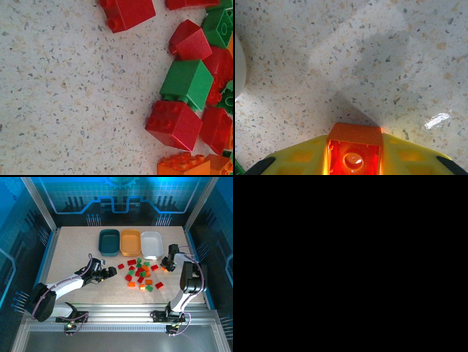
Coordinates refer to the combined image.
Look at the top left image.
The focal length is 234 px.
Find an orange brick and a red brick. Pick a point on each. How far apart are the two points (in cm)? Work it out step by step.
Orange brick: pixel (184, 170), depth ≈ 21.3 cm
Red brick: pixel (174, 123), depth ≈ 19.7 cm
Gap across the image ≈ 4.6 cm
Depth gap = 21.3 − 19.7 = 1.6 cm
Total distance = √(gap across the image² + depth gap²) = √(4.6² + 1.6²) = 4.9 cm
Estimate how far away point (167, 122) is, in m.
0.197
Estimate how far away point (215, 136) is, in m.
0.265
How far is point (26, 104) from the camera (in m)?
0.142
